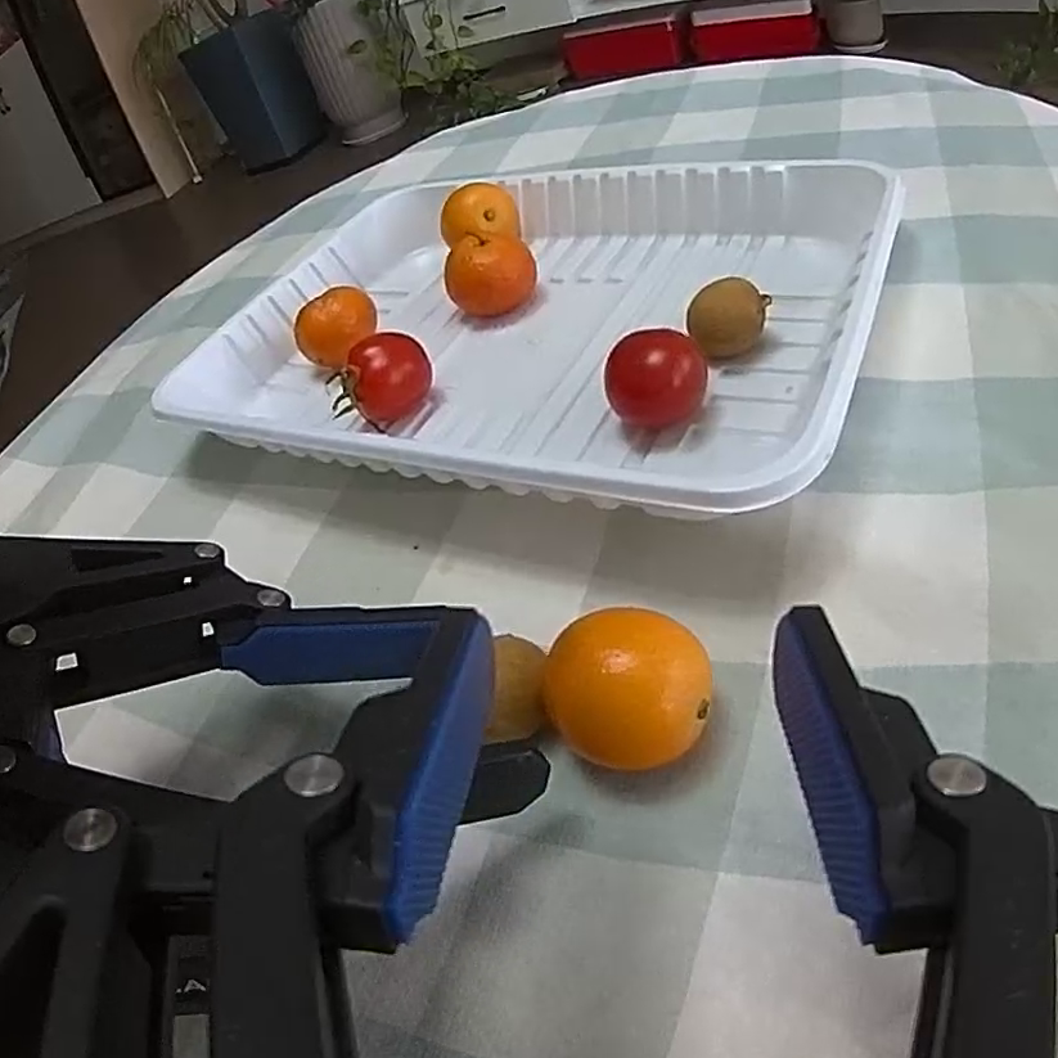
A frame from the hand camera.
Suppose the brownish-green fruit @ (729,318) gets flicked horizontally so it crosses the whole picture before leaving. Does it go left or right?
left
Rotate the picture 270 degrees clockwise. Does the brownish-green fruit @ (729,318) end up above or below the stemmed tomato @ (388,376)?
above
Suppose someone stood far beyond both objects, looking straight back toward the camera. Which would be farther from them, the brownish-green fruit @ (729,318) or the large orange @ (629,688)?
the large orange
